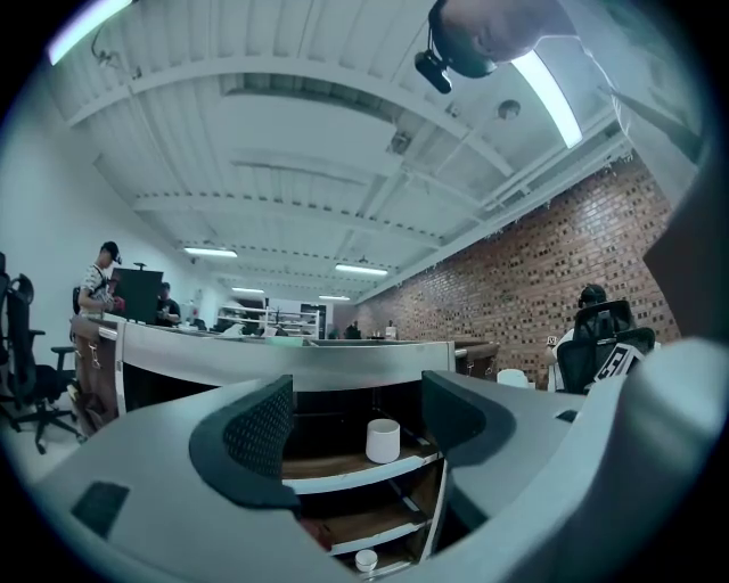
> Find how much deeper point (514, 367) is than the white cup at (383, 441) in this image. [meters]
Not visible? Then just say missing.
Roughly 1.37 metres.
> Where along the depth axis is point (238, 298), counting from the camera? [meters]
Depth: 4.48 metres.
